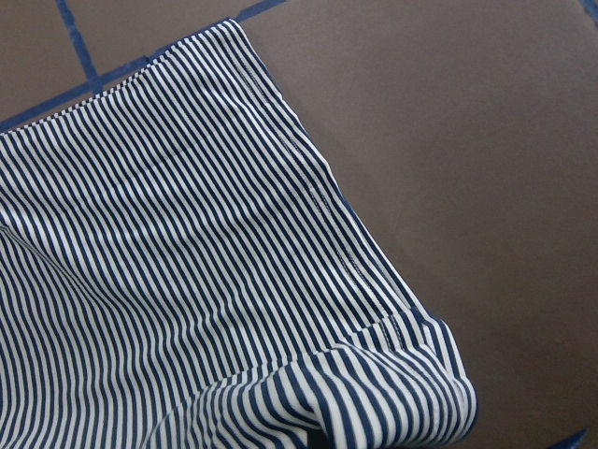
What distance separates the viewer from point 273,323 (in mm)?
305

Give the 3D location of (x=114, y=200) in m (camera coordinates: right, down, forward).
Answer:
(-0.145, -0.017, 0.336)

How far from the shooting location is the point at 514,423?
28.4 centimetres

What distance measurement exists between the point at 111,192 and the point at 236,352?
0.521ft

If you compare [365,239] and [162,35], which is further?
[162,35]

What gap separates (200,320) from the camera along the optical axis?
12.18 inches

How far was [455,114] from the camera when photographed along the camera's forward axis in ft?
1.10

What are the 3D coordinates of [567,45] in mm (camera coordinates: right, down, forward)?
(213, -141, 342)

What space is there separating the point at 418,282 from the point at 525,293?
0.242 feet

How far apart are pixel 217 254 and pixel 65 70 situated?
21.5 cm

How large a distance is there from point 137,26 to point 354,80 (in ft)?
0.64

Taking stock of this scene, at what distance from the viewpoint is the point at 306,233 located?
1.046 feet

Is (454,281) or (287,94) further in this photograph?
(287,94)

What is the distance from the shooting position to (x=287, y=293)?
1.016ft

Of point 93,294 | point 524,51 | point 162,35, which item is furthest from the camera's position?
point 162,35

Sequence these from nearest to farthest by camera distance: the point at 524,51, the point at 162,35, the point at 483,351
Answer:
the point at 483,351, the point at 524,51, the point at 162,35

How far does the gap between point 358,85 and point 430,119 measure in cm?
6.3

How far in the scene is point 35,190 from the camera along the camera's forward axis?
1.134 feet

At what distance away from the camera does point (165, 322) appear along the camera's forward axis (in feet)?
1.02

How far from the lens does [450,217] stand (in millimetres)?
318

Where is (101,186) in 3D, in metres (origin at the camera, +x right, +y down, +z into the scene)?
(-0.158, -0.029, 0.344)

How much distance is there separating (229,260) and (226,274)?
1.1 centimetres
